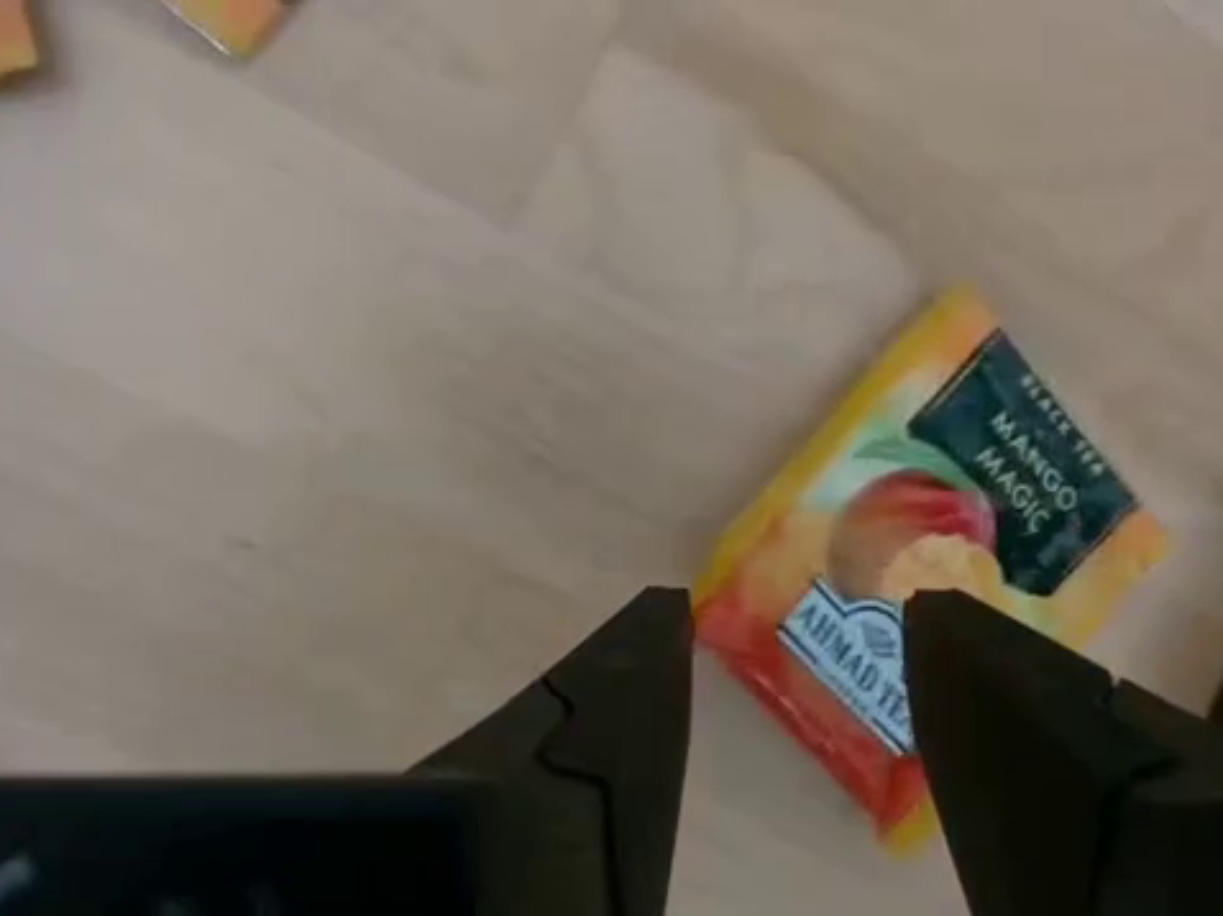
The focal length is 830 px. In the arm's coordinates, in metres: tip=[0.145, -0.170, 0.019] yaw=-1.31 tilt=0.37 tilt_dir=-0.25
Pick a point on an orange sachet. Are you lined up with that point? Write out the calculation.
Orange sachet: at (935, 556)
Where the gripper would land: (760, 580)
Gap right in the picture ≈ 0.028 m
Gap up in the picture ≈ 0.004 m
Picture right, in the arm's axes = (cos(yaw), sin(yaw)) = (cos(-1.31), sin(-1.31)) = (0.258, -0.966)
Picture up, in the arm's axes = (-sin(yaw), cos(yaw)) = (0.966, 0.258)
Move = gap right · picture right + gap up · picture up = 0.028 · (0.258, -0.966) + 0.004 · (0.966, 0.258) = (0.011, -0.026) m
Target = tip + move = (0.145, -0.170) + (0.011, -0.026) = (0.156, -0.196) m
Distance to move = √(0.011² + (-0.026)²) = 0.028 m
Lined up (within 0.02 m)? 0.028 ≥ 0.02, so no
